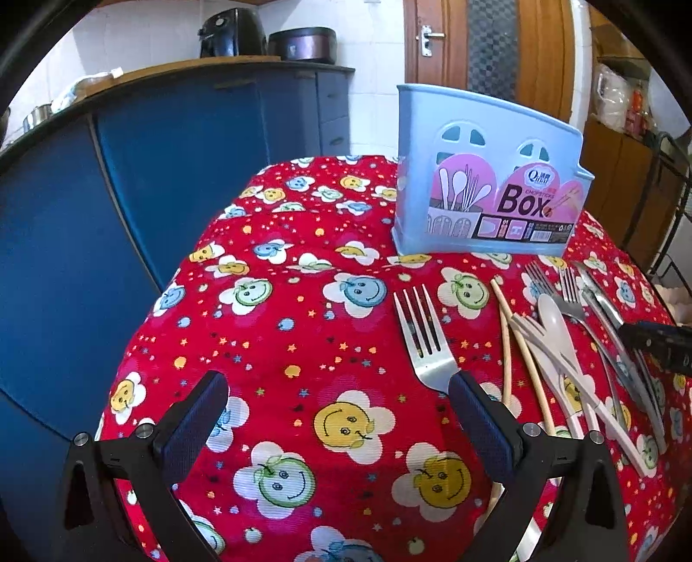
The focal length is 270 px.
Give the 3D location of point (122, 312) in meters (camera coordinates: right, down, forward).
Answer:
(-0.406, 0.030, 0.374)

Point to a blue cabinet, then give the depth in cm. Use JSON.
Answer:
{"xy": [129, 172], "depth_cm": 31.2}

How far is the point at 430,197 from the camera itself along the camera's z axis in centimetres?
17.4

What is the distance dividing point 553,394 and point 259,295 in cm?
20.1

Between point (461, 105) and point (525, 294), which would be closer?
point (461, 105)

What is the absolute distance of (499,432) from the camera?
0.210 feet

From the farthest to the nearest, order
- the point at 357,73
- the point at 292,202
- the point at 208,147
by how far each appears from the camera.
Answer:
the point at 357,73
the point at 208,147
the point at 292,202

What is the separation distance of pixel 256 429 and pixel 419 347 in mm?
101

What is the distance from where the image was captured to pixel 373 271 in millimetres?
190

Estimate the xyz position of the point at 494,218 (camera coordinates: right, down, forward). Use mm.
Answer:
(120, -61, 178)

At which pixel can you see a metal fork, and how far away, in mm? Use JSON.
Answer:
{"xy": [426, 341], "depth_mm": 152}

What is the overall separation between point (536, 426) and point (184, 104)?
0.631m

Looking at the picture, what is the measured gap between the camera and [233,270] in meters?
0.209

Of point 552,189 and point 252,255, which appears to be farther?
point 252,255

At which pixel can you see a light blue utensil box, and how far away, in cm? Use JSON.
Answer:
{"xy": [484, 182], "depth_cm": 15.8}

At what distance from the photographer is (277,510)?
8.8 cm

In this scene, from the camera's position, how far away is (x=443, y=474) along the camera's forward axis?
9.7cm

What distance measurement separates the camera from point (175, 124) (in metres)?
0.360

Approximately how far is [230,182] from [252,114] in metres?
0.202

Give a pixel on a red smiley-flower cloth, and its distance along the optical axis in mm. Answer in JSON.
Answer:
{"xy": [302, 346], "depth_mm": 153}

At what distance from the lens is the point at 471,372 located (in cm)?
13.7
